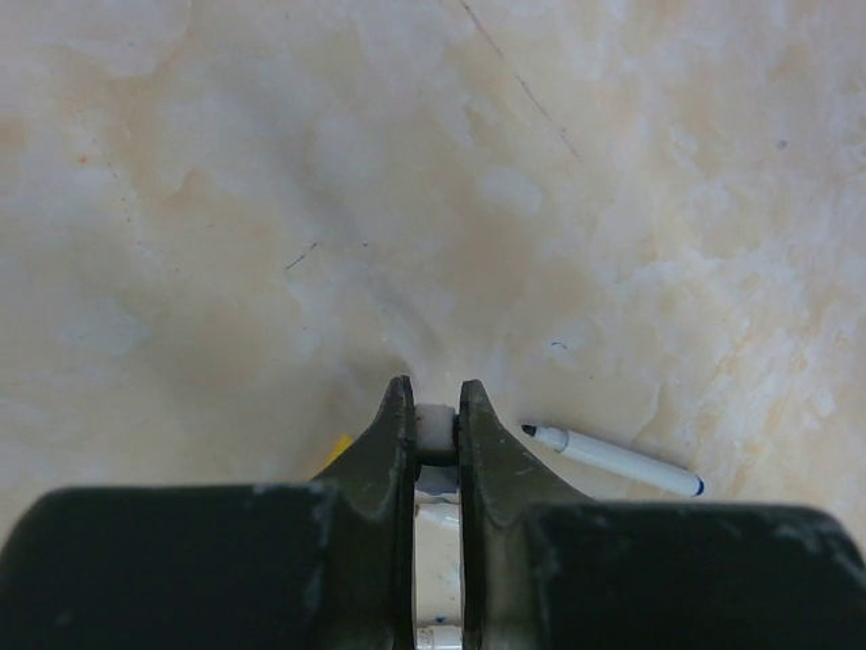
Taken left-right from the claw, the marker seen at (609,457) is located 62 mm right.
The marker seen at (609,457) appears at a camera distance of 195 mm.
